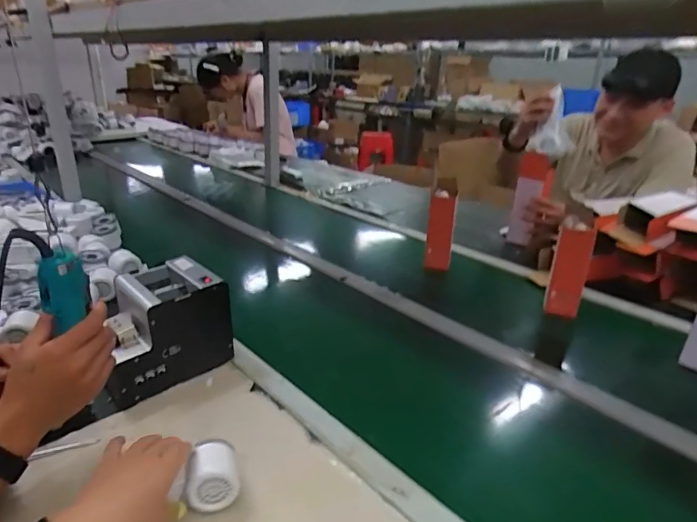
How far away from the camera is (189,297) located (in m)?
0.638

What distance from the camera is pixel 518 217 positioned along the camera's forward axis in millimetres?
1232

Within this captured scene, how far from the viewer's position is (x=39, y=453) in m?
0.545

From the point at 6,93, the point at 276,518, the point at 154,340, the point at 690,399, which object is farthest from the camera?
the point at 6,93

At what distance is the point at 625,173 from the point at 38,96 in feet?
7.247

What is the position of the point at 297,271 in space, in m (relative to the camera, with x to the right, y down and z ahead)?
(-0.233, 0.048, 2.117)

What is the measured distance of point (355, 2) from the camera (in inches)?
17.31

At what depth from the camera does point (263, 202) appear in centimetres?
167.7

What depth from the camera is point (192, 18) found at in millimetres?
615

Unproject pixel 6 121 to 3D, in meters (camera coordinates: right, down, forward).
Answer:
(-1.361, -0.556, 1.777)

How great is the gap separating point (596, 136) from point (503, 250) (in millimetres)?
420

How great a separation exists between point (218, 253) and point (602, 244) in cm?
102.2

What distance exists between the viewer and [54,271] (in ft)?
1.529

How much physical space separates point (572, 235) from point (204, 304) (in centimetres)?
65.4

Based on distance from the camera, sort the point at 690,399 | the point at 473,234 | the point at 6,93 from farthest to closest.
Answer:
the point at 6,93 > the point at 473,234 > the point at 690,399

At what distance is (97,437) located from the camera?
1.880ft

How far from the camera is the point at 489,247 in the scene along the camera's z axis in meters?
1.331

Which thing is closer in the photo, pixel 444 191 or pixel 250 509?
pixel 250 509

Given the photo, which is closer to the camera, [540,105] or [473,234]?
[540,105]

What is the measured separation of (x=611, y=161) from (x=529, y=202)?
0.361 meters

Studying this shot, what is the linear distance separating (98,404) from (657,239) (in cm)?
105.4

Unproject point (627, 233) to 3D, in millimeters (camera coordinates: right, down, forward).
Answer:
(579, -57, 1052)

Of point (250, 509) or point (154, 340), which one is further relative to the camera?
point (154, 340)
